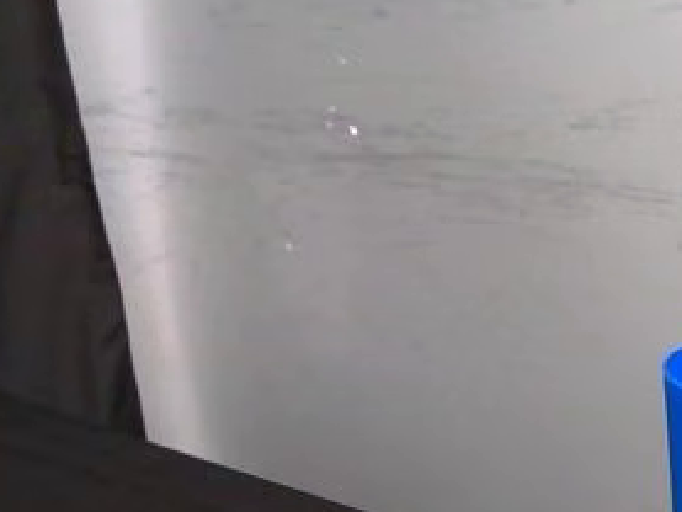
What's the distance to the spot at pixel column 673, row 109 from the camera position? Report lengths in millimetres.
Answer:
around 693 millimetres
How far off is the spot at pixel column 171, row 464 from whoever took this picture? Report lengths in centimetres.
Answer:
around 64.6 centimetres
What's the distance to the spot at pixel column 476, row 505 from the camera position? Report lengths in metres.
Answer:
around 0.885 metres
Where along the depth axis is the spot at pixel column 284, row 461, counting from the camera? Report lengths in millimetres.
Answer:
around 1043 millimetres
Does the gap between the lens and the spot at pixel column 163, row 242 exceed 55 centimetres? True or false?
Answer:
true
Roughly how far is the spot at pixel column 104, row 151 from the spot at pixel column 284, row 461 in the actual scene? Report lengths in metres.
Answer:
around 0.388 metres
